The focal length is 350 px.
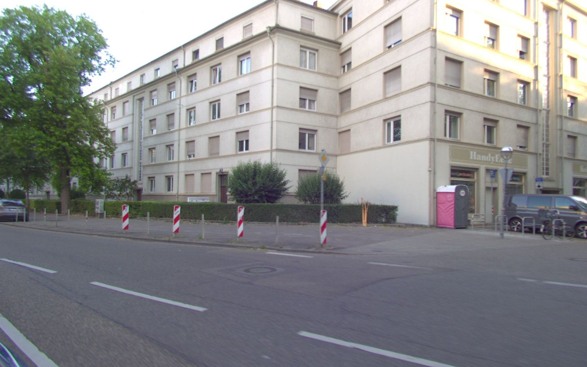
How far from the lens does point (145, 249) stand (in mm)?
10633

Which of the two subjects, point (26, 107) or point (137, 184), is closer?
point (26, 107)

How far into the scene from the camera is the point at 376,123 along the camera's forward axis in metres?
23.6

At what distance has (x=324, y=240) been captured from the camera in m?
12.0

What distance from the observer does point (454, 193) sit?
18.6 m

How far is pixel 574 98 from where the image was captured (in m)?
27.5

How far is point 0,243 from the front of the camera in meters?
12.1

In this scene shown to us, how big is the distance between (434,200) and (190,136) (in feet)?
72.9

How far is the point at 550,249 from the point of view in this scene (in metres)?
10.3

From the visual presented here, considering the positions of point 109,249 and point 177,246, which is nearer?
point 109,249

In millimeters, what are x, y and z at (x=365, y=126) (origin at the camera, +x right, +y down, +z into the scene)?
(4983, -3802, 24481)

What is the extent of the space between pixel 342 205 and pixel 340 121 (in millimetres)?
10675

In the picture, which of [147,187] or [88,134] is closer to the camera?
[88,134]

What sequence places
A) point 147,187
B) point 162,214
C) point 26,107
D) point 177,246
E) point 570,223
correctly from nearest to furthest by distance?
point 177,246 → point 570,223 → point 162,214 → point 26,107 → point 147,187

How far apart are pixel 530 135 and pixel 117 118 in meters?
43.1

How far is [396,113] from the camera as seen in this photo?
21880mm

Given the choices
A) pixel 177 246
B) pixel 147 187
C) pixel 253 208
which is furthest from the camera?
pixel 147 187

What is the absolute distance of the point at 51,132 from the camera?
27120mm

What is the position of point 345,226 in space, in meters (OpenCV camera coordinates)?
(2.69, 2.12, 17.98)

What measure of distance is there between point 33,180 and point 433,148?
4192 centimetres

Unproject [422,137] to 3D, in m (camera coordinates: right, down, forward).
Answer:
(7.27, -2.51, 19.94)

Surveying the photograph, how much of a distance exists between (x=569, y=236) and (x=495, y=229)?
3158 millimetres

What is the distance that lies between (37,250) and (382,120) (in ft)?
63.2
